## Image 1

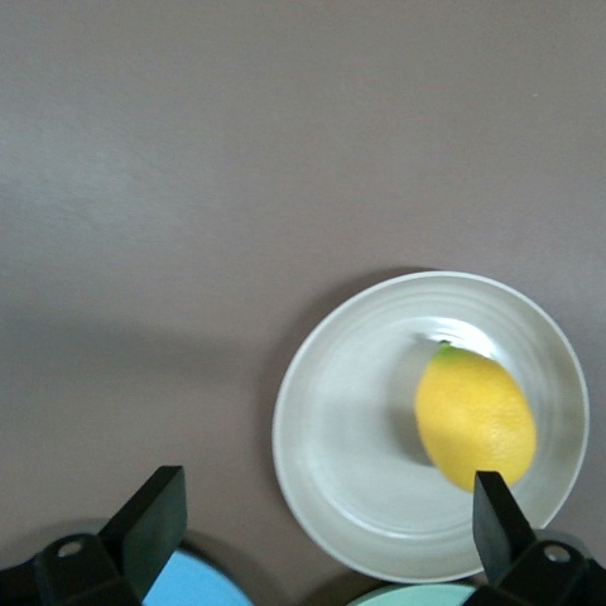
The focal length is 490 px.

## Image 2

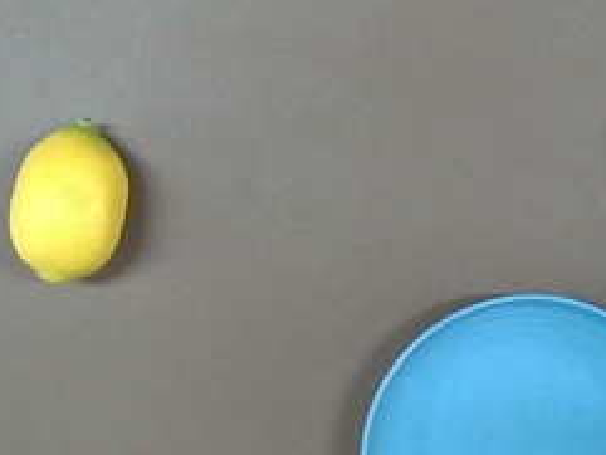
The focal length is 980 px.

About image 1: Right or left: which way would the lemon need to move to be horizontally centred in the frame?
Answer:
left
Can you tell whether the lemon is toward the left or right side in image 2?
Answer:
left
